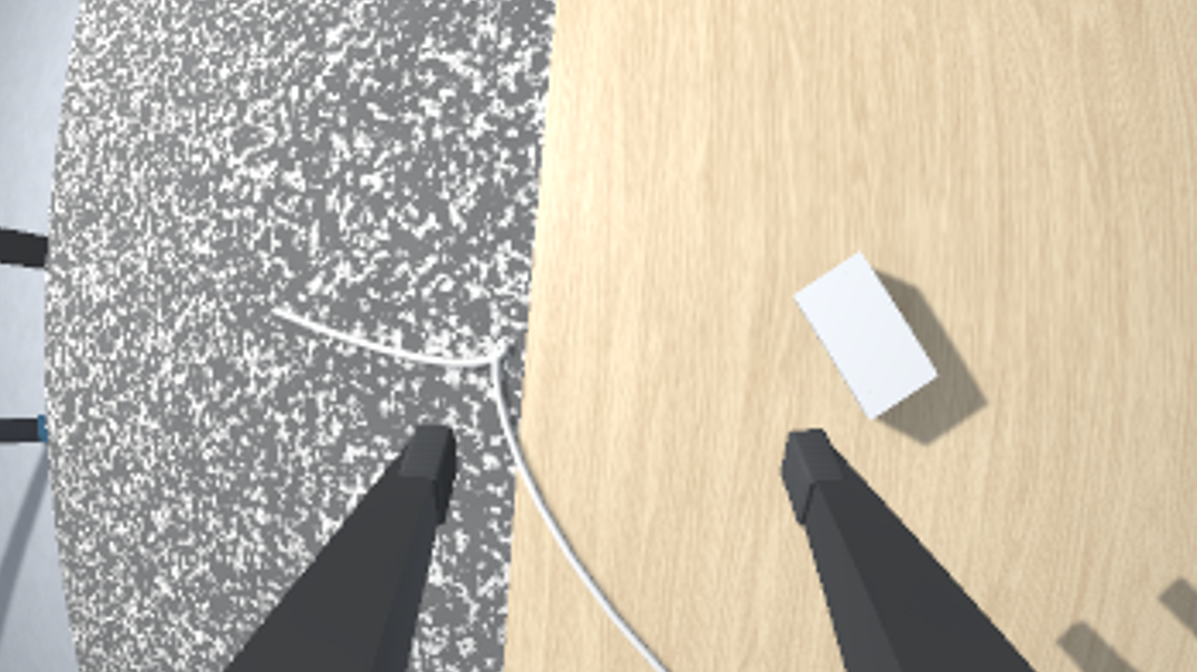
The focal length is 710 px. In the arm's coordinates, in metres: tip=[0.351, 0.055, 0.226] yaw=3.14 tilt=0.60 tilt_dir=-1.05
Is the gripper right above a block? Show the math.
Block: at (866, 334)
Going straight down, the gripper lands at: (733, 395)
Offset right in the picture ≈ 0.067 m
Offset up in the picture ≈ 0.030 m
Picture right, in the arm's axes = (cos(yaw), sin(yaw)) = (cos(3.14), sin(3.14)) = (-1.000, 0.002)
Picture up, in the arm's axes = (-sin(yaw), cos(yaw)) = (-0.002, -1.000)
Move = offset right * picture right + offset up * picture up = 0.067 * (-1.000, 0.002) + 0.030 * (-0.002, -1.000) = (-0.067, -0.030) m
Target = tip + move = (0.351, 0.055) + (-0.067, -0.030) = (0.284, 0.025) m
Length of the move = sqrt((-0.067)^2 + (-0.030)^2) = 0.073 m
Lined up (within 0.02 m)? 0.073 >= 0.02, so no
